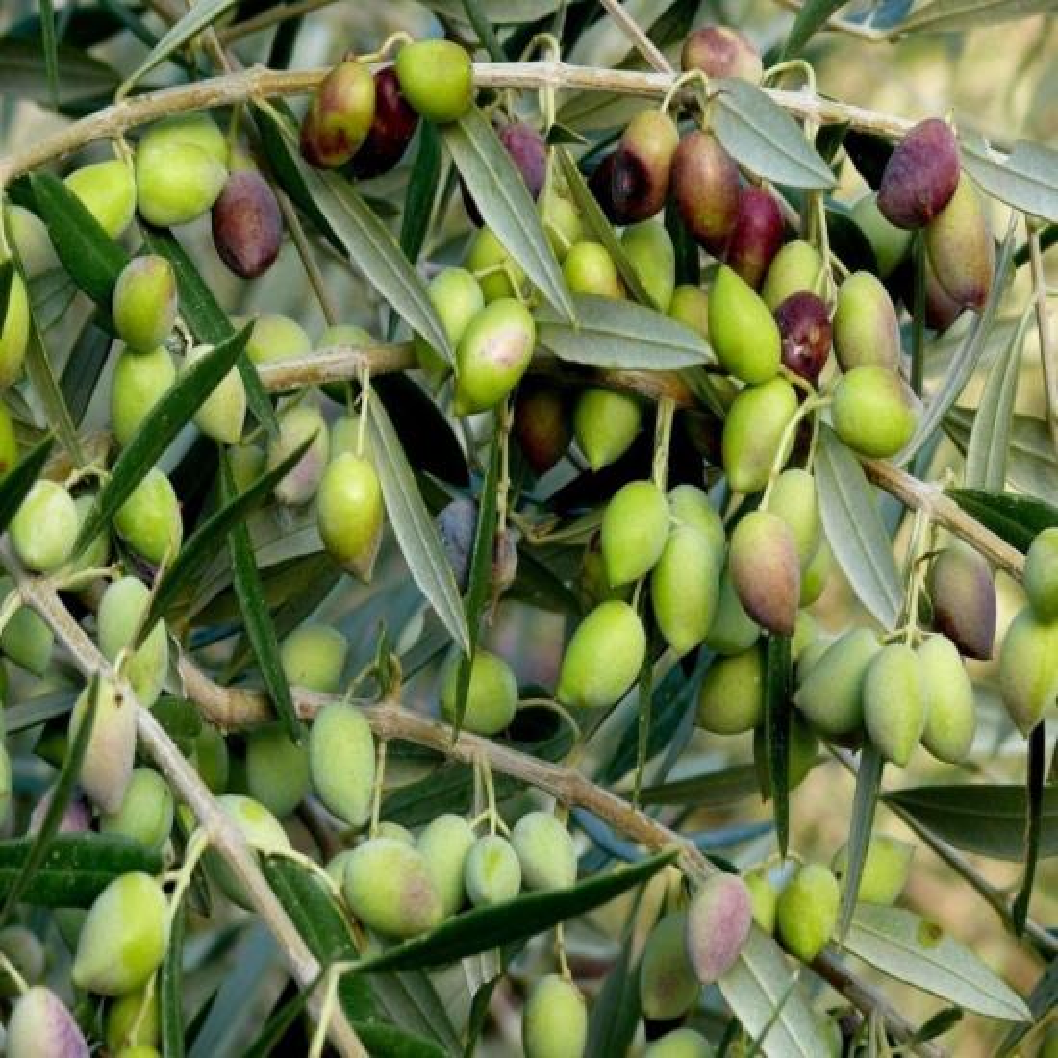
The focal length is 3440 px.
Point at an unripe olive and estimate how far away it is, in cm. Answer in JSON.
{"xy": [947, 701], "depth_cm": 62.1}
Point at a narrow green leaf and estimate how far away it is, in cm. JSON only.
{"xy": [512, 918], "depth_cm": 54.8}
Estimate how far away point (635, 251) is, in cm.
66.6
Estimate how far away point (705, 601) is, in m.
0.632
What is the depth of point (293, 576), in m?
0.718
